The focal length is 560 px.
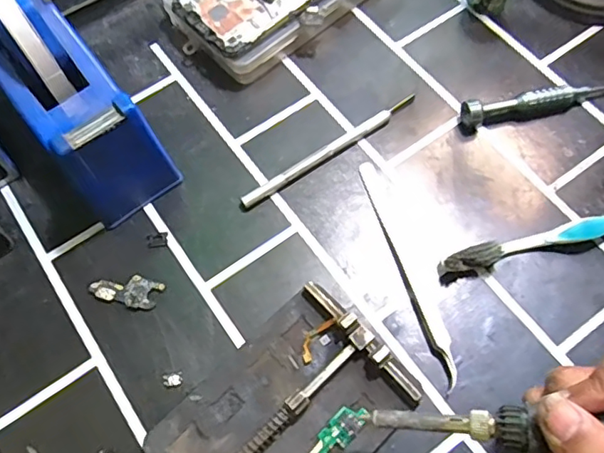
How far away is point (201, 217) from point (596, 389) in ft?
0.772

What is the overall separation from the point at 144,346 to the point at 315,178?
0.488ft

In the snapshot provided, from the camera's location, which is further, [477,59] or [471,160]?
[477,59]

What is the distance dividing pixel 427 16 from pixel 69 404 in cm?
35.8

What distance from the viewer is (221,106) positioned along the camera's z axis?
1.293ft

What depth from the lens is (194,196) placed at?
0.364 m

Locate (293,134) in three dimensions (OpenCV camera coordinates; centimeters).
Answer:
(-0.6, -6.3, 38.3)

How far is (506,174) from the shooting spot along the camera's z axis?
362 mm

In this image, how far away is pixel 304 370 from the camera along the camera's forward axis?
30.6 cm

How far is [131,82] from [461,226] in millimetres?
251

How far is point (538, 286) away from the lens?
13.11 inches

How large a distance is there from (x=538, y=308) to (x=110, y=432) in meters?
0.250

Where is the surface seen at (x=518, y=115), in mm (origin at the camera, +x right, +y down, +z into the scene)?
(145, -74, 376)

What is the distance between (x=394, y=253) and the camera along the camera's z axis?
33.9 centimetres

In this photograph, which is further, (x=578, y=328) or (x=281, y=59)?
(x=281, y=59)

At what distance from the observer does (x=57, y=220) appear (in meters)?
0.360

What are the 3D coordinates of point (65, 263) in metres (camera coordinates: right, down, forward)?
(-0.147, 0.023, 0.347)

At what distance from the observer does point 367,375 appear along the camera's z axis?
304 mm

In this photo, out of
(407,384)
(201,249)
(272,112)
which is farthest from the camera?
(272,112)

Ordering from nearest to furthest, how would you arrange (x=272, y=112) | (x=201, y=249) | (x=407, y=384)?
1. (x=407, y=384)
2. (x=201, y=249)
3. (x=272, y=112)

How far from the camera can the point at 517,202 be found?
35.5 centimetres

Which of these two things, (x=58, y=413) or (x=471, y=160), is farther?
(x=471, y=160)

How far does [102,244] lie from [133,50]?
0.520 feet
